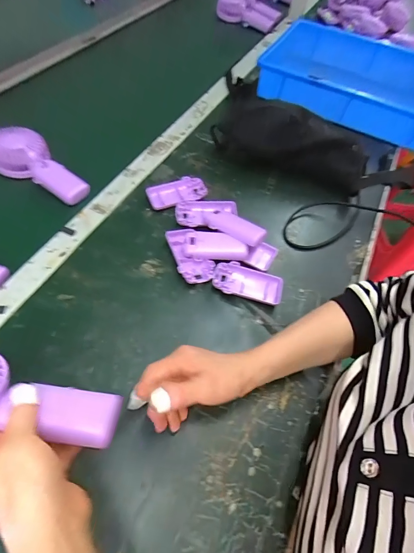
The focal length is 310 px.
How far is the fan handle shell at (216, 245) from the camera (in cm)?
46.1
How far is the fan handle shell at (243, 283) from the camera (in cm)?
43.6
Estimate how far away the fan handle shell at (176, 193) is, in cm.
52.3
